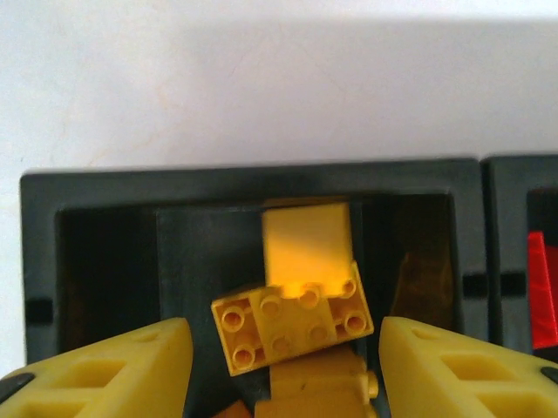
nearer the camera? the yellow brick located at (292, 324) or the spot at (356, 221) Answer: The yellow brick located at (292, 324)
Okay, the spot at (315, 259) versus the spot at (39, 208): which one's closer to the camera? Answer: The spot at (39, 208)
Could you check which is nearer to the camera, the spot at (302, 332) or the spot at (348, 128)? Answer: The spot at (302, 332)
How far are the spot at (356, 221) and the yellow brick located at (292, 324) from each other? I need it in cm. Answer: Roughly 5.8 centimeters
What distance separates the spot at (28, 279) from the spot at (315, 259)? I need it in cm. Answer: Roughly 9.2 centimeters
